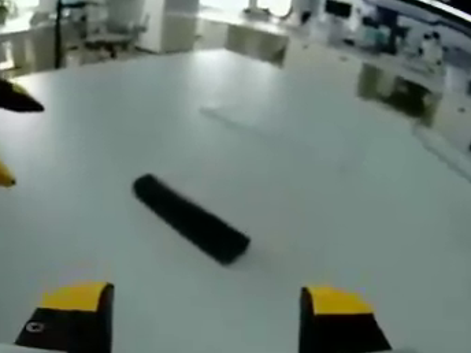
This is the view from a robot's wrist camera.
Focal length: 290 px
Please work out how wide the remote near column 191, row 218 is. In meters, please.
about 0.038 meters
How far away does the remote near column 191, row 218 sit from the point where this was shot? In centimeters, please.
about 29.9 centimeters
